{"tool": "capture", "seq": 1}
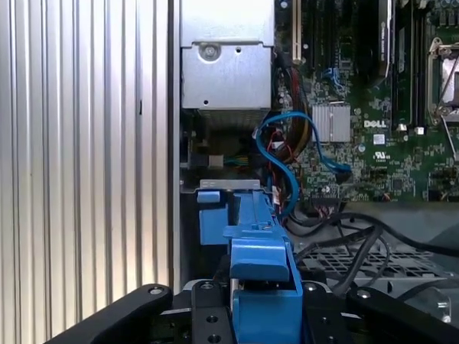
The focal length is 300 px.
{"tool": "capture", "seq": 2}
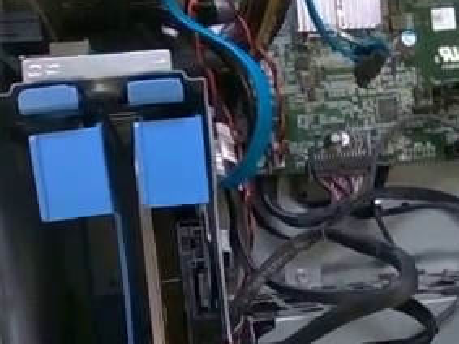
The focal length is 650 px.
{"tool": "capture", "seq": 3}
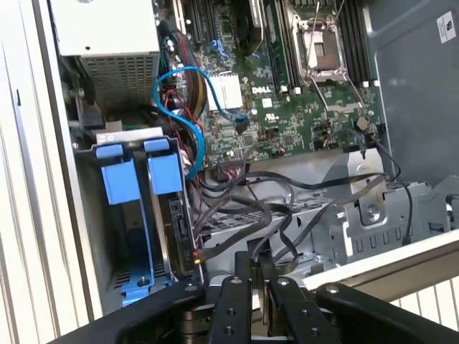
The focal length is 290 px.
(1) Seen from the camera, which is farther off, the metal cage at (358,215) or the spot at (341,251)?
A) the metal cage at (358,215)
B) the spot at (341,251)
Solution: A
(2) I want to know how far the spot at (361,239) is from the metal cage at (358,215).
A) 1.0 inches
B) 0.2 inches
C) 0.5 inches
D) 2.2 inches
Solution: A
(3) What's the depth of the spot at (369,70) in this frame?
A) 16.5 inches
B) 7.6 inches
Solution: A
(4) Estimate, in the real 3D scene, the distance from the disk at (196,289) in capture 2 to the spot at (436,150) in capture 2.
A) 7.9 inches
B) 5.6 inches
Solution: A
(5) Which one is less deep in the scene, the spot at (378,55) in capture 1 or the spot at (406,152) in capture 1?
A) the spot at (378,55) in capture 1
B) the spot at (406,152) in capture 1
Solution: A
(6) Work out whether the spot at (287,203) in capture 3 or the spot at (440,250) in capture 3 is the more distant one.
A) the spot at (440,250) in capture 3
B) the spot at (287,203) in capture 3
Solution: B
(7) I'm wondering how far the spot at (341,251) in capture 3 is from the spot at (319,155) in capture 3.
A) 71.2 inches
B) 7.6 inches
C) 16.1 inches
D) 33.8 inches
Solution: B
